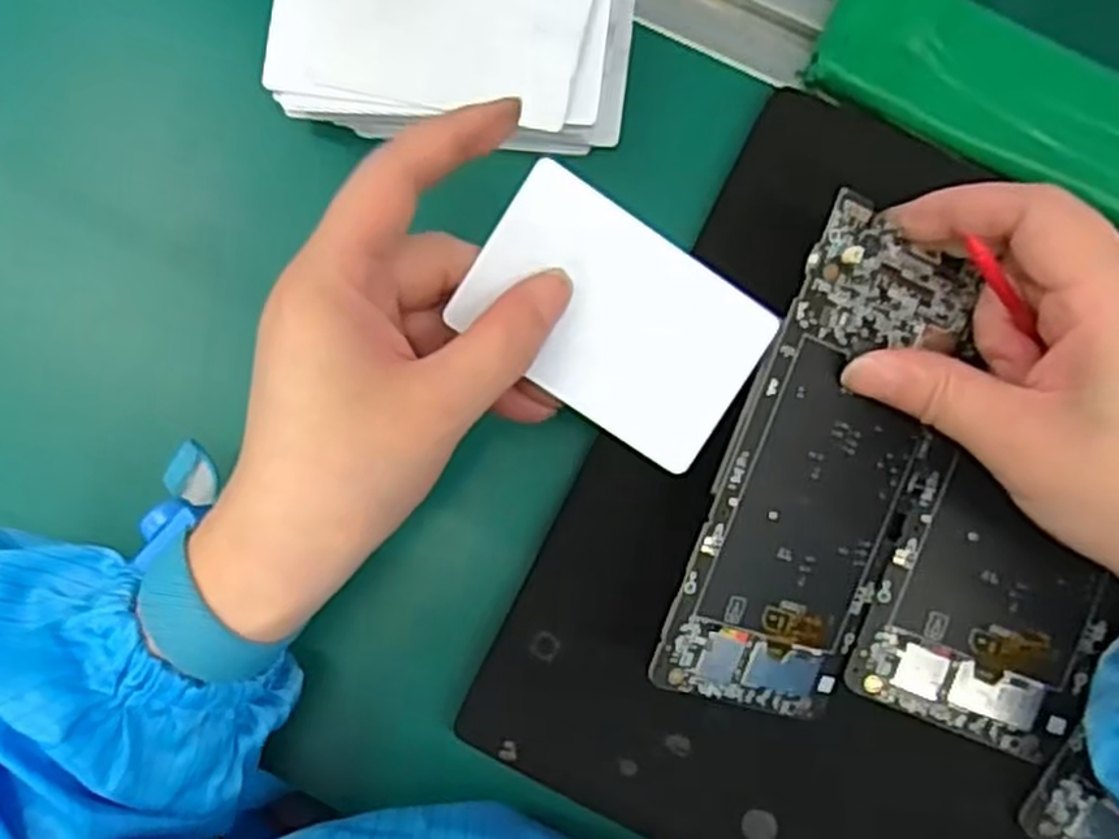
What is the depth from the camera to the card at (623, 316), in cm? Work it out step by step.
Edge pixels: (489, 235), (734, 399)
Real size across the line of sight: about 8.6 cm
Size in the image = sqrt((734 - 489)^2 + (399 - 235)^2) = 295 px
Focal length: about 910 px
Depth = focal length * real size / size in the image = 910 * 8.6 / 295 = 26.5 cm
